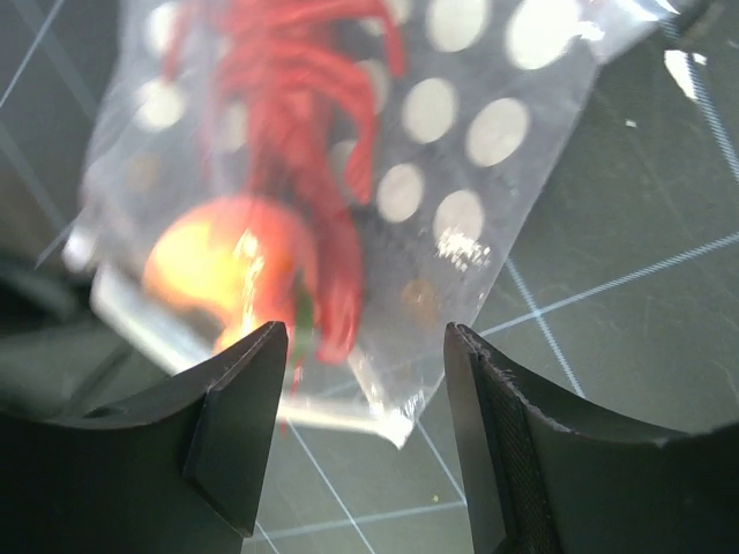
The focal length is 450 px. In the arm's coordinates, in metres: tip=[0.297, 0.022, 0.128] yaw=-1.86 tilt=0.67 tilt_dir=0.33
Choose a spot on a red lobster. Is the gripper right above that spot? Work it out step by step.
Red lobster: at (281, 68)
Going straight down, the gripper lands at: (454, 244)
Gap right in the image ≈ -0.099 m
Gap up in the image ≈ 0.092 m
Image right, in the arm's axes = (cos(yaw), sin(yaw)) = (cos(-1.86), sin(-1.86)) = (-0.285, -0.958)
Image up, in the arm's axes = (-sin(yaw), cos(yaw)) = (0.958, -0.285)
Move = gap right × image right + gap up × image up = -0.099 × (-0.285, -0.958) + 0.092 × (0.958, -0.285) = (0.116, 0.069) m
New position = tip + move = (0.297, 0.022) + (0.116, 0.069) = (0.413, 0.091) m
Distance to move = √(0.116² + 0.069²) = 0.135 m
Lined up (within 0.02 m)? 0.135 ≥ 0.02, so no
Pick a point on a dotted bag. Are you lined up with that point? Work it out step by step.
Dotted bag: at (327, 167)
Going straight down, the gripper lands at: (454, 244)
Gap right in the image ≈ -0.074 m
Gap up in the image ≈ 0.038 m
Image right, in the arm's axes = (cos(yaw), sin(yaw)) = (cos(-1.86), sin(-1.86)) = (-0.285, -0.958)
Image up, in the arm's axes = (-sin(yaw), cos(yaw)) = (0.958, -0.285)
Move = gap right × image right + gap up × image up = -0.074 × (-0.285, -0.958) + 0.038 × (0.958, -0.285) = (0.057, 0.060) m
New position = tip + move = (0.297, 0.022) + (0.057, 0.060) = (0.354, 0.082) m
Distance to move = √(0.057² + 0.060²) = 0.083 m
Lined up (within 0.02 m)? 0.083 ≥ 0.02, so no
